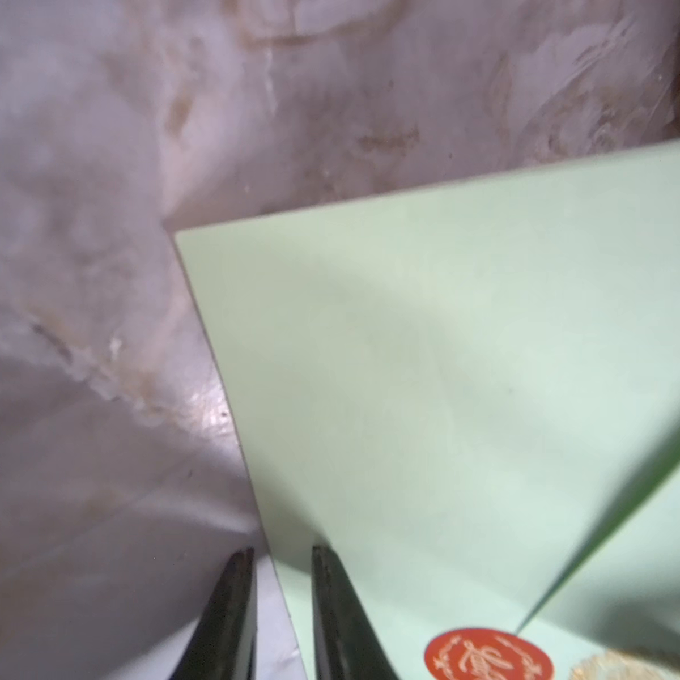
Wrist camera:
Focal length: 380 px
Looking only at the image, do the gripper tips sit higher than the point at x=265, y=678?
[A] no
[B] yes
B
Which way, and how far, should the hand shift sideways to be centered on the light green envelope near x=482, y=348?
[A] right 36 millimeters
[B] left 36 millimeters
A
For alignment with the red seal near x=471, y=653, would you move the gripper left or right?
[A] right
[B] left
A
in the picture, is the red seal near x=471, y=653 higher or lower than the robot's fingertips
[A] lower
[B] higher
A
